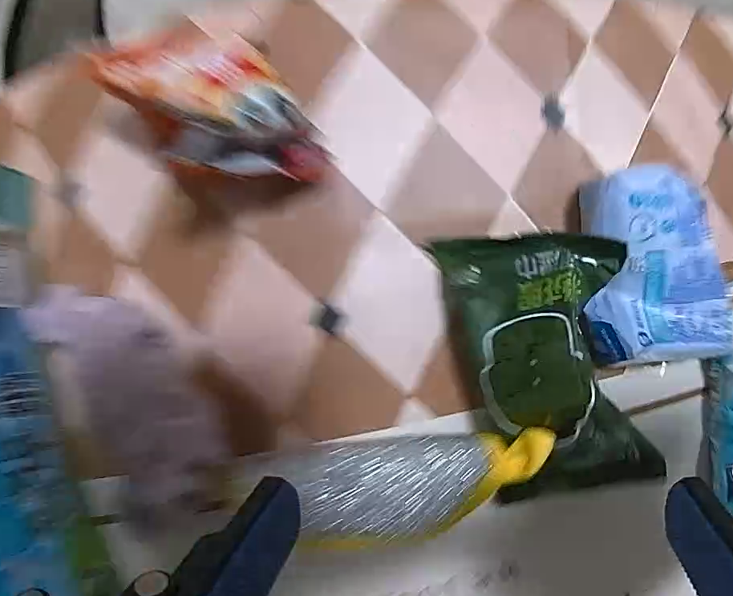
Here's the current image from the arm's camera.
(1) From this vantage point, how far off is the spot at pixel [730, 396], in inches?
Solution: About 8 inches from the camera.
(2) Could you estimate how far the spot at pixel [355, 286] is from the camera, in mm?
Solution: Around 212 millimetres.
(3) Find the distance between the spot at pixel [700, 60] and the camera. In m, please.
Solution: Maybe 0.22 metres.
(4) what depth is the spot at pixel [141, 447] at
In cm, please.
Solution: Maybe 18 centimetres.
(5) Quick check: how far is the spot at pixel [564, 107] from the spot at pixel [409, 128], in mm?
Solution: It comes to 77 millimetres.
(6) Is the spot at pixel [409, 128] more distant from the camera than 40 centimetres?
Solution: No.
